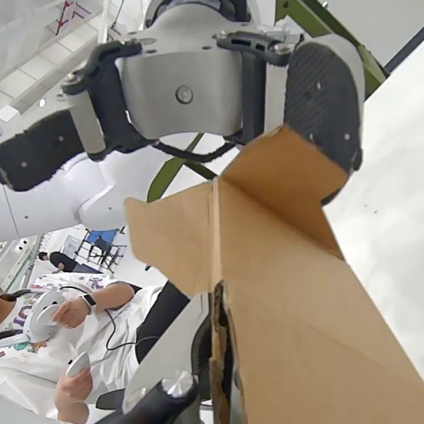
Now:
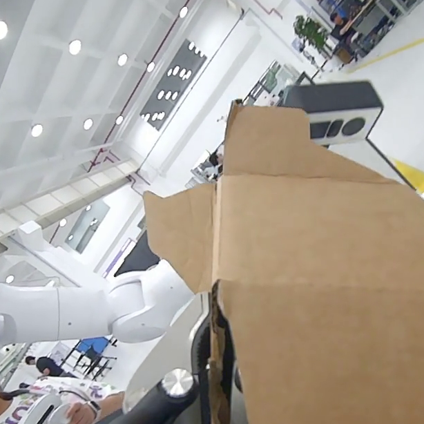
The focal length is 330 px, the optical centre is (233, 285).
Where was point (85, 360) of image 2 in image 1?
[96, 250]
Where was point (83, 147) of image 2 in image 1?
[45, 3]
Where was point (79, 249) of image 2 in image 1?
hidden
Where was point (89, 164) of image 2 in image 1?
[56, 24]
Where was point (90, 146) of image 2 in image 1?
[53, 0]
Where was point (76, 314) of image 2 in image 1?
[31, 205]
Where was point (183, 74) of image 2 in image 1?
out of view
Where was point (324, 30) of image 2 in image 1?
out of view
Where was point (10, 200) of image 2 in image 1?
out of view
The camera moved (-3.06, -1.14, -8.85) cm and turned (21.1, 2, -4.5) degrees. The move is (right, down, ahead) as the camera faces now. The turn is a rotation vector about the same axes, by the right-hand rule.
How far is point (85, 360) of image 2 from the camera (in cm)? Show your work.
Match in image 1: (96, 250)
Lens distortion: small
Corrected for the turn = (96, 250) rotated by (-21.1, -2, 4.5) degrees = (77, 362)
Shift in x = 77 − 85 = -8 px, too small to triangulate
Depth by eye ≈ 460.6 cm
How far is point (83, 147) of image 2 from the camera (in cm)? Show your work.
Match in image 1: (45, 3)
Lens distortion: too large to triangulate
Depth by eye ≈ 624.9 cm
